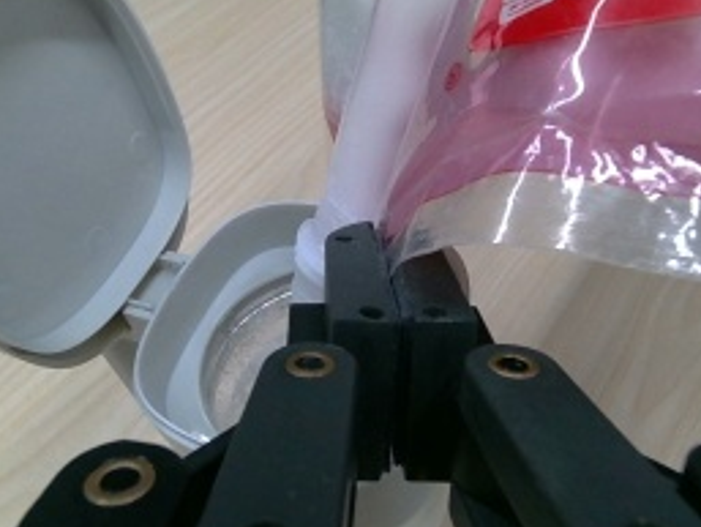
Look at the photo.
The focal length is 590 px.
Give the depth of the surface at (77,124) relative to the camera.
about 13.6cm
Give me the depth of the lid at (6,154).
about 12.0cm
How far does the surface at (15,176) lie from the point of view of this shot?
about 12.3cm
